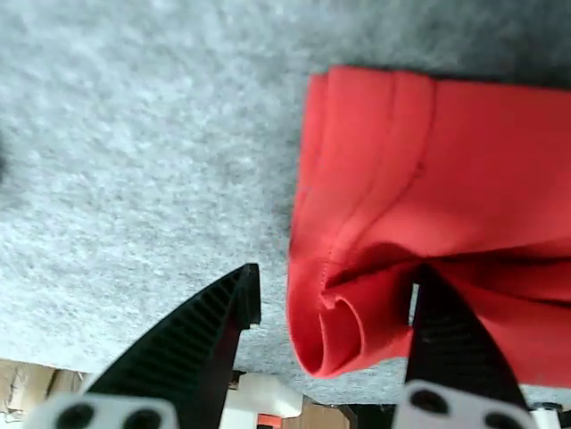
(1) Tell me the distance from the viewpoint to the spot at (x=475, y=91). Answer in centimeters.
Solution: I'd estimate 8.6 centimeters.
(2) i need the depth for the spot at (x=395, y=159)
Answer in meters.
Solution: Depth: 0.097 meters.
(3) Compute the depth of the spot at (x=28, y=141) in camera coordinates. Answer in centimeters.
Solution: Estimated at 10.9 centimeters.
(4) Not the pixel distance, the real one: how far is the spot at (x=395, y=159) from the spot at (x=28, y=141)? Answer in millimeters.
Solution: Around 96 millimeters.
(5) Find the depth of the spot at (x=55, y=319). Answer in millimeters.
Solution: It's roughly 218 millimeters from the lens.
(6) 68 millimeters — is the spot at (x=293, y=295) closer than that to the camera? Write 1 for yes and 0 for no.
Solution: 0
